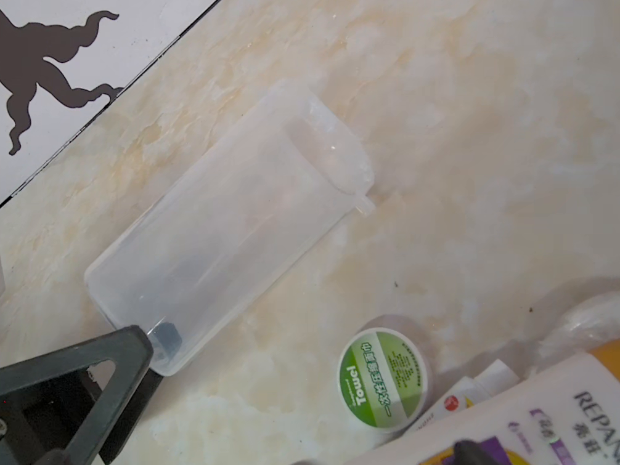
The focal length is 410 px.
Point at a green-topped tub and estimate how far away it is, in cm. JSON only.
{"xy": [384, 379], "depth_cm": 21.2}
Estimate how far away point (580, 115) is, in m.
0.209
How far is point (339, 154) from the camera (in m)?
0.289
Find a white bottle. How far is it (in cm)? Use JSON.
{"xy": [519, 456], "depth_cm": 14.7}
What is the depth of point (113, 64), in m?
0.524
